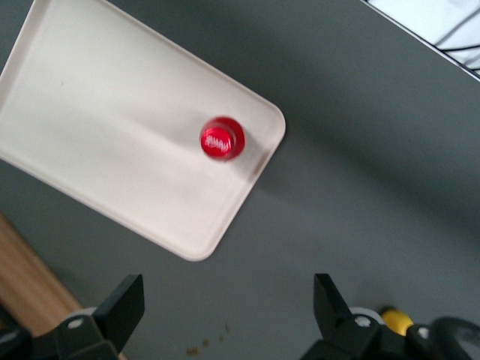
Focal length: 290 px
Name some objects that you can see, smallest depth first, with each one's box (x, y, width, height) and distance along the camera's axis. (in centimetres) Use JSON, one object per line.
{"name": "red bottle", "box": [200, 116, 45, 45], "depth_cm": 30.5}
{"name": "brown wooden board", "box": [0, 214, 82, 123], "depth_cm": 40.4}
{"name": "white plastic tray", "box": [0, 0, 285, 260], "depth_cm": 41.7}

